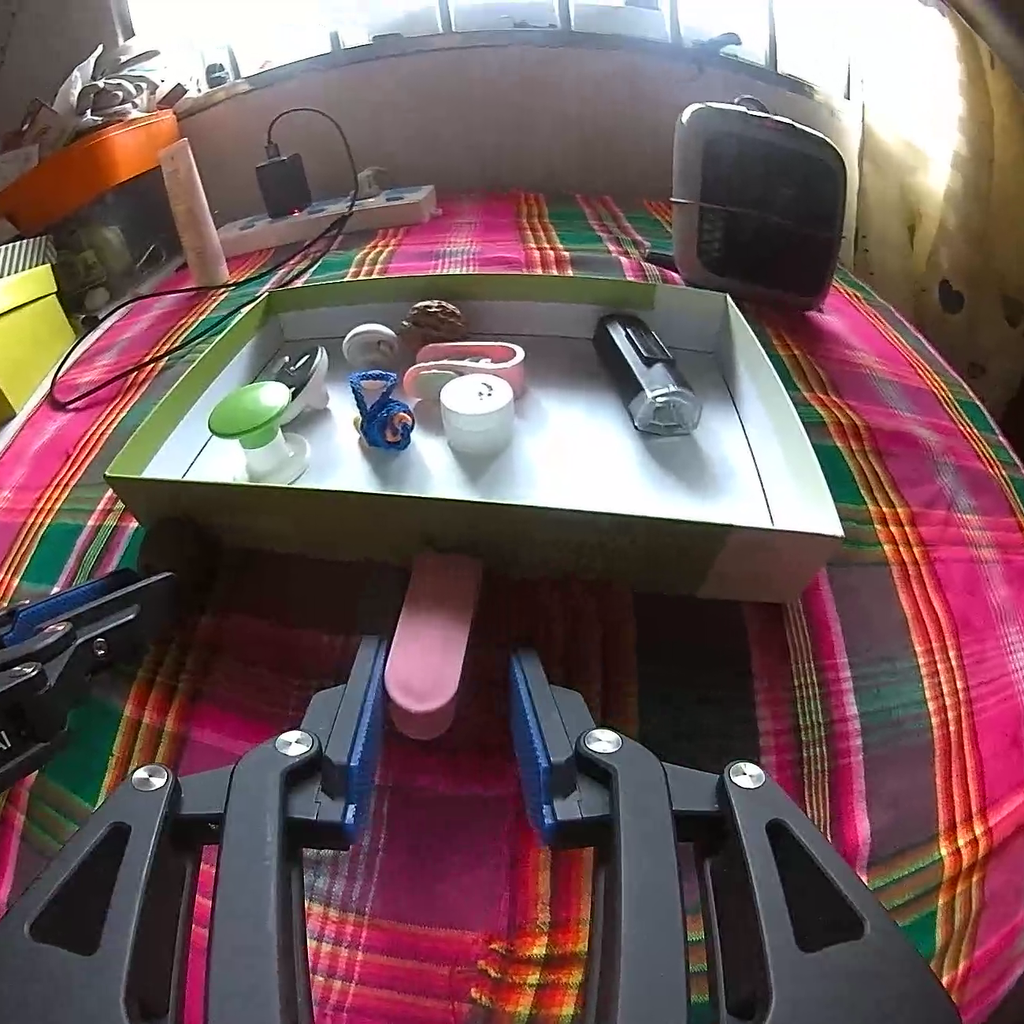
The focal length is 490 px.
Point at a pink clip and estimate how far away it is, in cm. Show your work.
Pixel: (443, 361)
Edges: (406, 371), (524, 368)
Apparent size = √((524 − 406)² + (371 − 368)²) = 118 px
Real size ≈ 4.8 cm
Distance = focal length × real size ÷ apparent size = 490 × 4.8 ÷ 118 = 19.9 cm
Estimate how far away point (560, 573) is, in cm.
13.5
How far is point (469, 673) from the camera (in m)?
0.129
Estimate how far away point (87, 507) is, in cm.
19.7
